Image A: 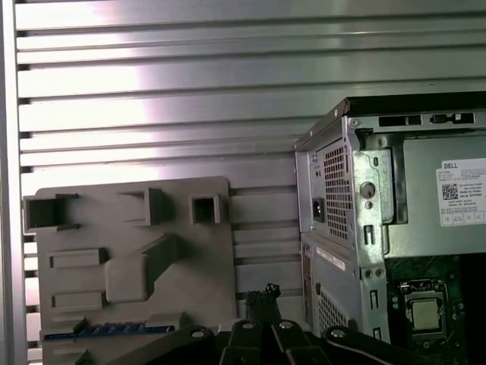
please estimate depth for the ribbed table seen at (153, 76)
34.9 cm
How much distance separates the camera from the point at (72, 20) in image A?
35.1 cm
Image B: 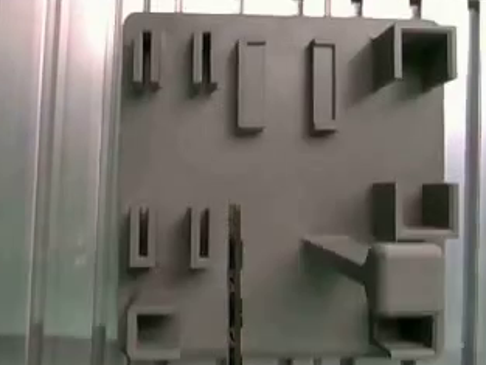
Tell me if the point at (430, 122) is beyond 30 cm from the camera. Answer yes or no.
Yes
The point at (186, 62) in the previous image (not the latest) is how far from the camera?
35.1 cm
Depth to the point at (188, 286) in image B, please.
38.8 cm
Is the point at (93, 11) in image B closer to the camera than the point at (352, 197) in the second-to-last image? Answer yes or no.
No
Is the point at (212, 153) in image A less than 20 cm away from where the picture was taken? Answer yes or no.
No
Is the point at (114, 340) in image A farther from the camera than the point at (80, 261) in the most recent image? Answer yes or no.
No
